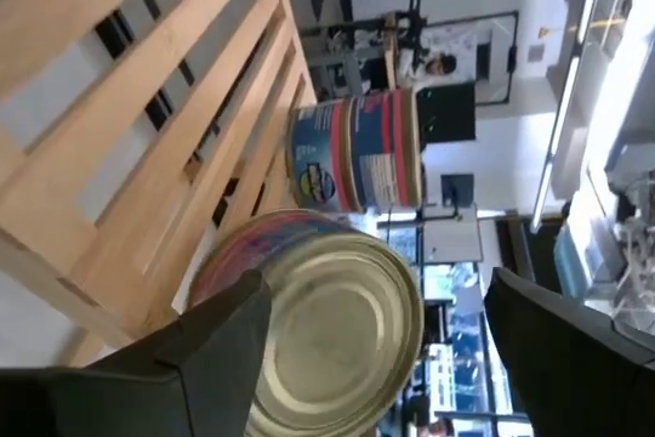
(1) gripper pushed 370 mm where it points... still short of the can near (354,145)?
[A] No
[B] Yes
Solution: A
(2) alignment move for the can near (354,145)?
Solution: 2 mm left, then 17 mm up.
